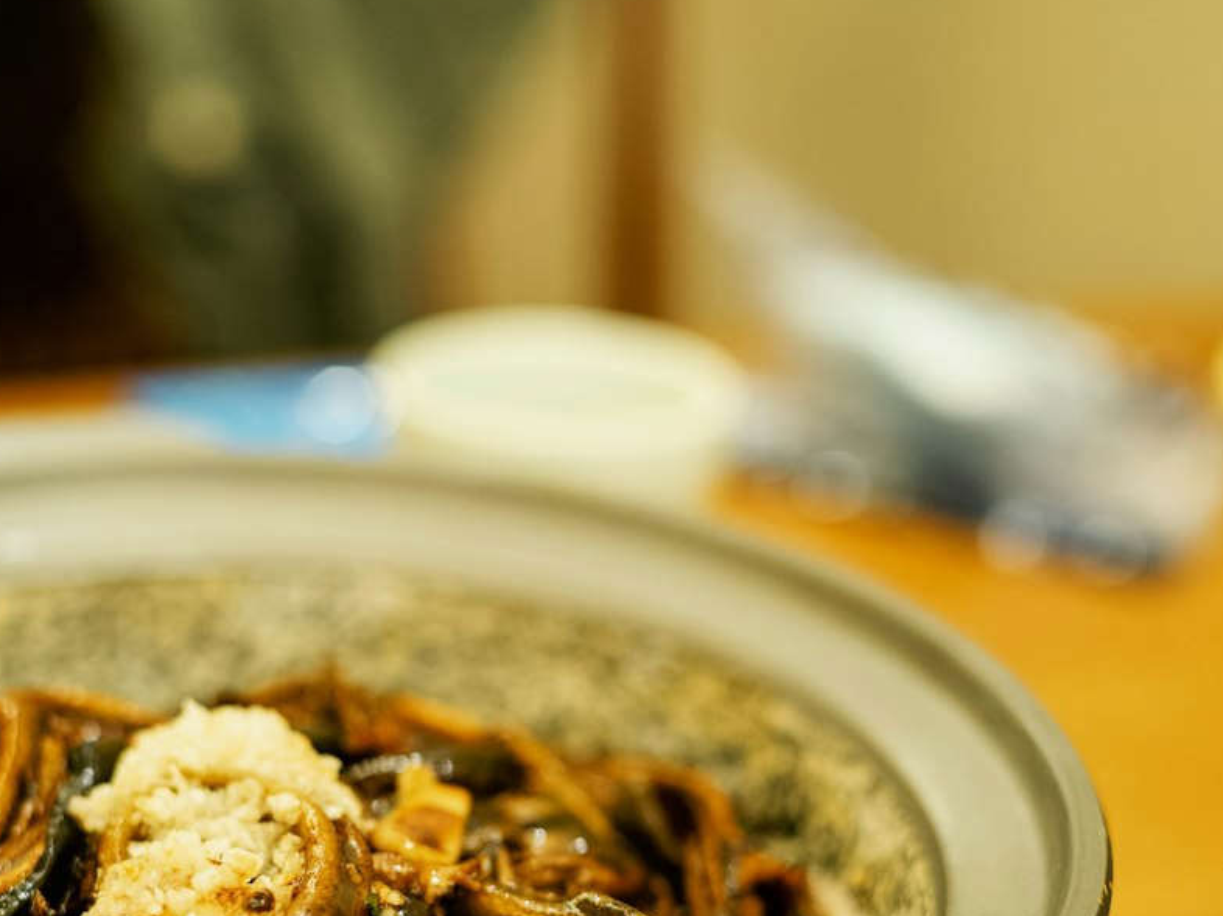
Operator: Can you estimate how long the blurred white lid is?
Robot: around 108 millimetres
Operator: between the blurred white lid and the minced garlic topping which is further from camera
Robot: the blurred white lid
